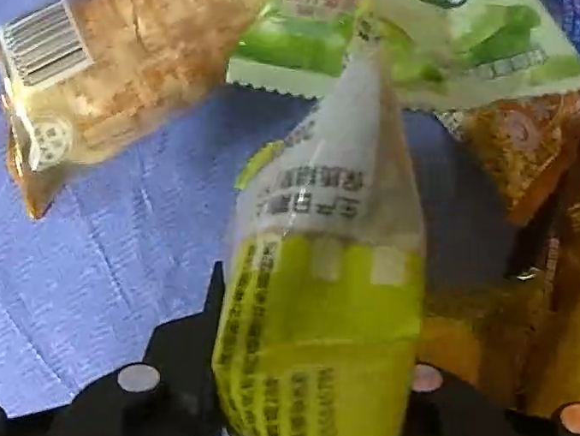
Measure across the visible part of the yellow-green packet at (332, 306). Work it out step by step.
Actual span ≈ 3.1 cm
Edges: (225, 294), (421, 317)
Apparent span = √((421 - 225)² + (317 - 294)²) = 197 px
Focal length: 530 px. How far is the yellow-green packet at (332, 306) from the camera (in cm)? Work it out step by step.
Depth = focal length · actual span / apparent span = 530 · 3.1 / 197 = 8.3 cm
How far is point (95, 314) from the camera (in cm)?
13.5
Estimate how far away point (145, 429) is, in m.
0.070
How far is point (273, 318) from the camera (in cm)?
7.6
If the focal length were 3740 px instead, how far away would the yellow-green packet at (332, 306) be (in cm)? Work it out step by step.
Depth = focal length · actual span / apparent span = 3740 · 3.1 / 197 = 58.9 cm
